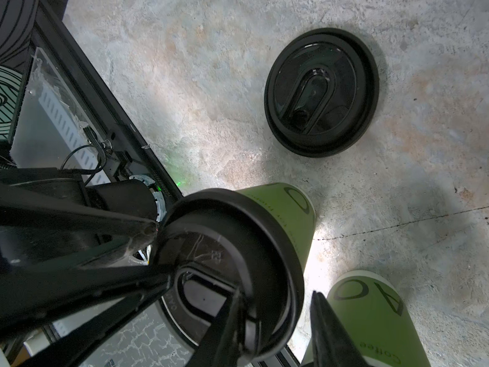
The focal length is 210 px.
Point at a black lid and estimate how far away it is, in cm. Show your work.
Pixel: (321, 89)
Endpoints: (264, 92), (378, 92)
Span in the image = 378 - 264 = 114 px
Real span ~ 8.2 cm
Distance = focal length * real span / span in the image = 210 * 8.2 / 114 = 15.1 cm
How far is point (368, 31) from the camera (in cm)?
15.9
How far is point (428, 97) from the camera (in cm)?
15.3
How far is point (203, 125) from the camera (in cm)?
22.9
